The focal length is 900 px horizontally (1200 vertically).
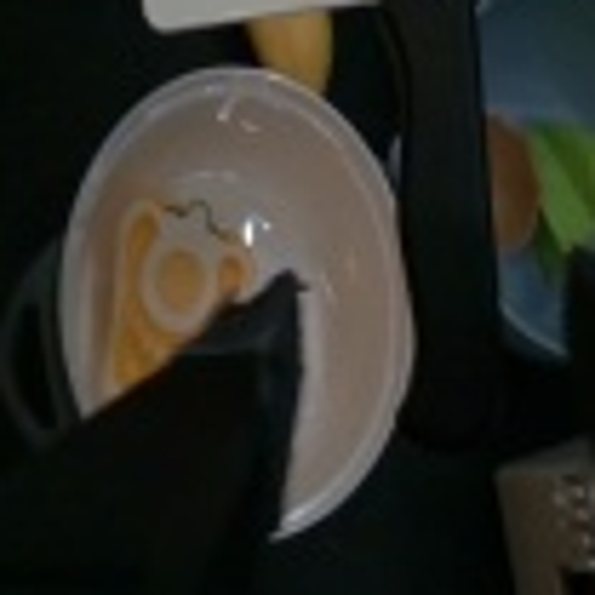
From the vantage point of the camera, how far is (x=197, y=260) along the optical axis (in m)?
0.319

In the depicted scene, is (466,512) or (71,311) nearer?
(71,311)

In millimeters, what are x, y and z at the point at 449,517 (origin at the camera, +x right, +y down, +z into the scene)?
(61, 66, 361)

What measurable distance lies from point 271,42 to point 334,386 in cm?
10.4

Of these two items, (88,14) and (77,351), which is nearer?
(77,351)

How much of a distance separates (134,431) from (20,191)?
0.848 feet

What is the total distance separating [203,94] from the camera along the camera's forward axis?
0.304m

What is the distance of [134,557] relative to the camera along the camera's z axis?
3.11 inches

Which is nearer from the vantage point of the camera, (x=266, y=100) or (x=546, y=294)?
(x=266, y=100)

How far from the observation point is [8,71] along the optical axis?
1.133 feet

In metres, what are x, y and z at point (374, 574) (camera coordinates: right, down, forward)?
(0.030, 0.079, 0.348)

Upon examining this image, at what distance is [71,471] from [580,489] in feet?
0.798

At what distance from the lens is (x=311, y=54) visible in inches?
13.84

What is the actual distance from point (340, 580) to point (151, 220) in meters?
0.123

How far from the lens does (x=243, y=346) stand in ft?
0.381

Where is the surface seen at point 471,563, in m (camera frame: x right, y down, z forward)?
(0.070, 0.079, 0.360)

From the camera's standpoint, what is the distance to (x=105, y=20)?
1.179 feet

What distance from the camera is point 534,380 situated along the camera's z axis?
382mm

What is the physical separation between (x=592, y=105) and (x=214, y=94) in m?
0.183

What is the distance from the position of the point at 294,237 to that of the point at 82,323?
81 millimetres

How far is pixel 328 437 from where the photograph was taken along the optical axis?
1.037 feet
